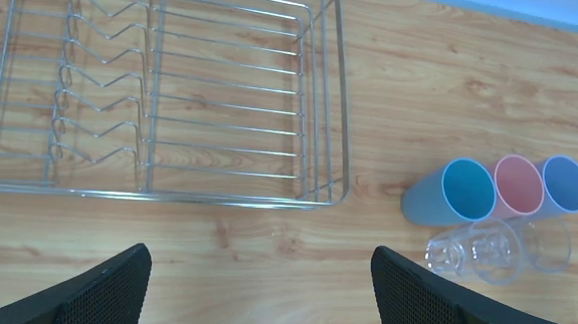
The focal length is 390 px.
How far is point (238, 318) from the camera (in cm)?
46.6
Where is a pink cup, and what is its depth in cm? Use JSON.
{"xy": [516, 176], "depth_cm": 51.6}
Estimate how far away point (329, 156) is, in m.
0.544
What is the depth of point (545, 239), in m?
0.609
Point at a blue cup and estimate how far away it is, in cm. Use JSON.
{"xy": [438, 197], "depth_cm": 46.6}
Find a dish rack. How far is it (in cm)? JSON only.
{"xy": [168, 78], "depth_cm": 51.1}
